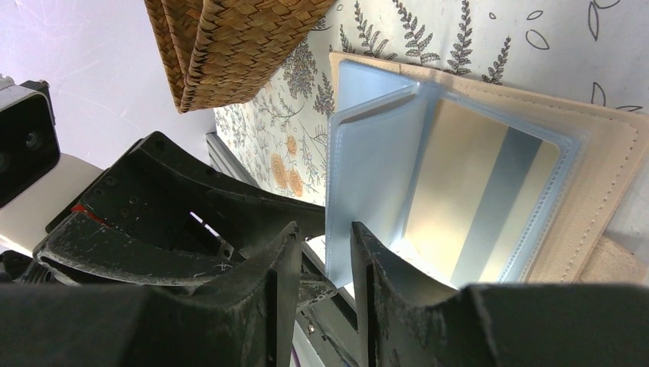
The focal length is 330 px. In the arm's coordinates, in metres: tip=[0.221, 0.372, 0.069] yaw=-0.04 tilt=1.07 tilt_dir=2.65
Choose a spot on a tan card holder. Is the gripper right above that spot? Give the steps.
Tan card holder: at (578, 258)
Spot straight below the gripper: (336, 224)
Error right in the image ≈ 0.073 m
Error up in the image ≈ 0.006 m, ignoring height (the point only appears below the landing spot because of the viewpoint)
Image right, in the arm's axes = (cos(yaw), sin(yaw)) = (cos(-0.04), sin(-0.04)) = (0.999, -0.040)
Image up, in the arm's axes = (-sin(yaw), cos(yaw)) = (0.040, 0.999)
Move = error right × image right + error up × image up = 0.073 × (0.999, -0.040) + 0.006 × (0.040, 0.999) = (0.073, 0.003) m
Target = tip + move = (0.221, 0.372) + (0.073, 0.003) = (0.294, 0.375) m
Distance to move = √(0.073² + 0.003²) = 0.073 m
Lined up (within 0.02 m)? 0.073 ≥ 0.02, so no
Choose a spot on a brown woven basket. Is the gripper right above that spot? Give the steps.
Brown woven basket: at (226, 40)
Spot straight below the gripper: (336, 224)
Error right in the image ≈ -0.120 m
Error up in the image ≈ 0.072 m
Image right, in the arm's axes = (cos(yaw), sin(yaw)) = (cos(-0.04), sin(-0.04)) = (0.999, -0.040)
Image up, in the arm's axes = (-sin(yaw), cos(yaw)) = (0.040, 0.999)
Move = error right × image right + error up × image up = -0.120 × (0.999, -0.040) + 0.072 × (0.040, 0.999) = (-0.117, 0.077) m
Target = tip + move = (0.221, 0.372) + (-0.117, 0.077) = (0.104, 0.449) m
Distance to move = √((-0.117)² + 0.077²) = 0.140 m
Lined up (within 0.02 m)? 0.140 ≥ 0.02, so no
